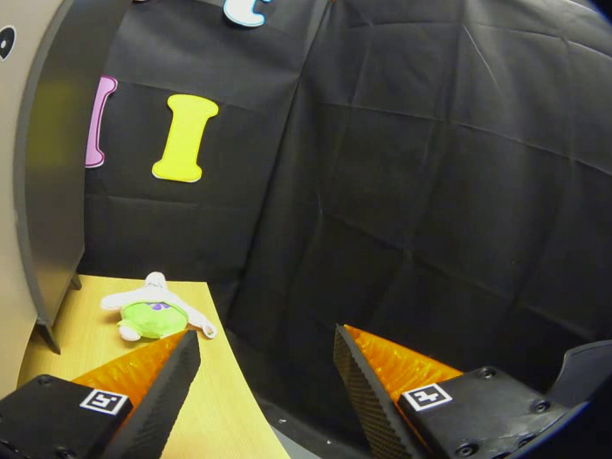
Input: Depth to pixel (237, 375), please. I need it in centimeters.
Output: approximately 44.5 cm
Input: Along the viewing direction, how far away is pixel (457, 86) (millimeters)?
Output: approximately 541 mm
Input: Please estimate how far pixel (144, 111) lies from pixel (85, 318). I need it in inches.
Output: approximately 24.2 in
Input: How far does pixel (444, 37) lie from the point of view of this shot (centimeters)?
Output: approximately 52.7 cm
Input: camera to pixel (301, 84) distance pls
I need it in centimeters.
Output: approximately 87.3 cm
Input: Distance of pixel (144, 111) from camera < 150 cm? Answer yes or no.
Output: yes
